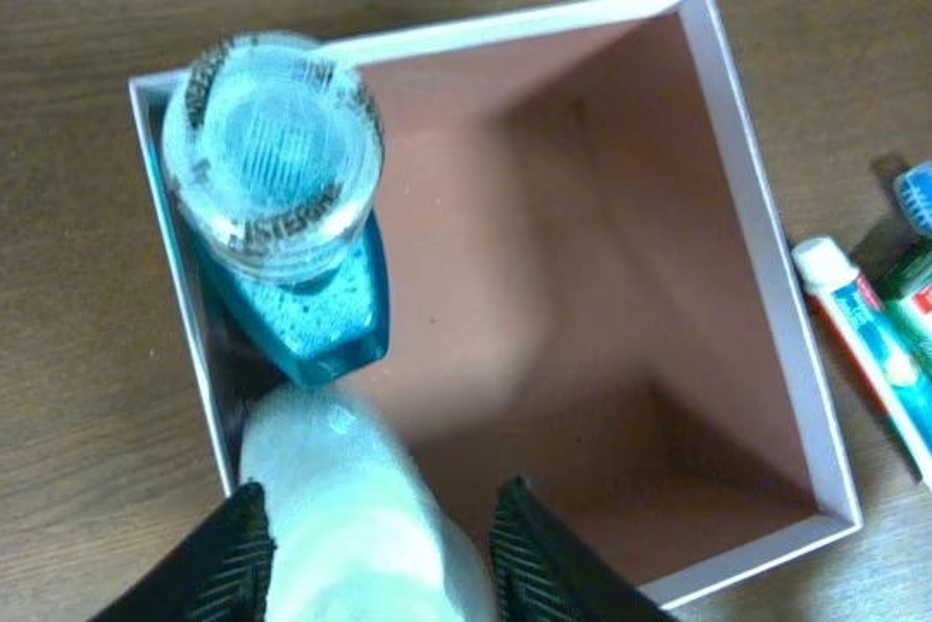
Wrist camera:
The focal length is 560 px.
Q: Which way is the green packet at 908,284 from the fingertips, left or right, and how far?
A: right: 26.3 cm
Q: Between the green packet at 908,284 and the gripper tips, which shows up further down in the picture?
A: the gripper tips
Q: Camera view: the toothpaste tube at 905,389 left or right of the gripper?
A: right
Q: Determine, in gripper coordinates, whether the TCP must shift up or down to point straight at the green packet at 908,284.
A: down
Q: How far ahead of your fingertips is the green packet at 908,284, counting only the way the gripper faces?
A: approximately 18.7 cm
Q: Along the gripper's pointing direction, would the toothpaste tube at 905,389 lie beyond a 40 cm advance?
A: no
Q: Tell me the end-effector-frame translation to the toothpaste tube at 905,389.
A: right: 26.2 cm, then down: 8.6 cm, then forward: 16.4 cm
